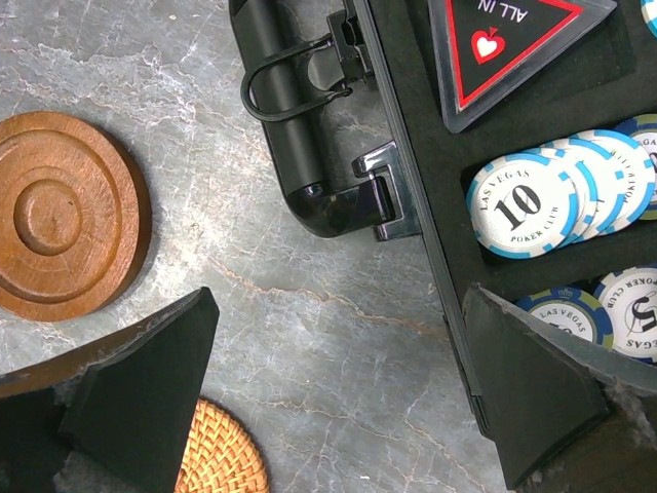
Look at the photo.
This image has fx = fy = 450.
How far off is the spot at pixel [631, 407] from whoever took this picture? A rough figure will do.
about 6cm
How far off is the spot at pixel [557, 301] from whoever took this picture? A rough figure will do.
about 17cm
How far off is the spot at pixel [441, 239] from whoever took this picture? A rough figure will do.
about 16cm
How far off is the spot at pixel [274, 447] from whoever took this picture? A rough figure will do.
about 23cm
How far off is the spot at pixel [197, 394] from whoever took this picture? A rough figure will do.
about 13cm
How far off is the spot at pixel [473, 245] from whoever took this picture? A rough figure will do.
about 16cm
